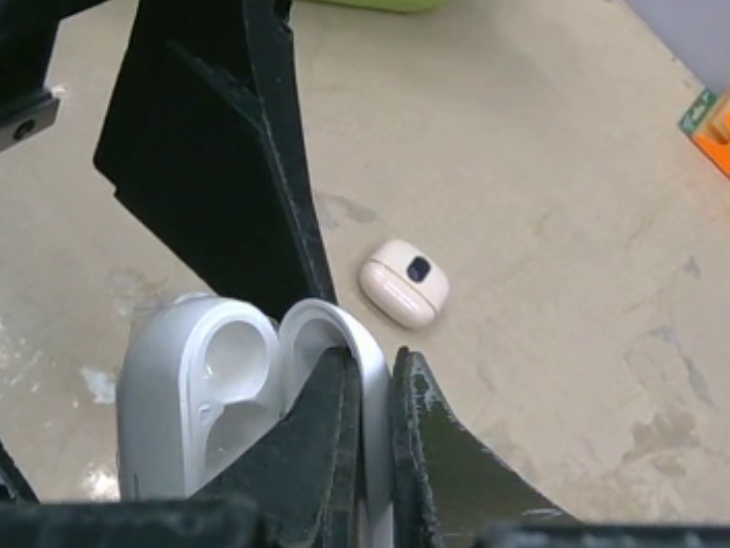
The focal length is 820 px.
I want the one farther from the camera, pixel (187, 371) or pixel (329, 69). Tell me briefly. Probably pixel (329, 69).
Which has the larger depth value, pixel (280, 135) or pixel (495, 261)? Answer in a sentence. My answer is pixel (495, 261).
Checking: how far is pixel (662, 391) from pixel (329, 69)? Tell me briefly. Looks like 0.318 m.
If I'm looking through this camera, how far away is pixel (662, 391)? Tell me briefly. Approximately 0.556 m.
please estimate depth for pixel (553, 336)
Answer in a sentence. Its depth is about 0.538 m.
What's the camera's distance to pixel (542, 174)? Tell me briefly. 0.591 m or so.
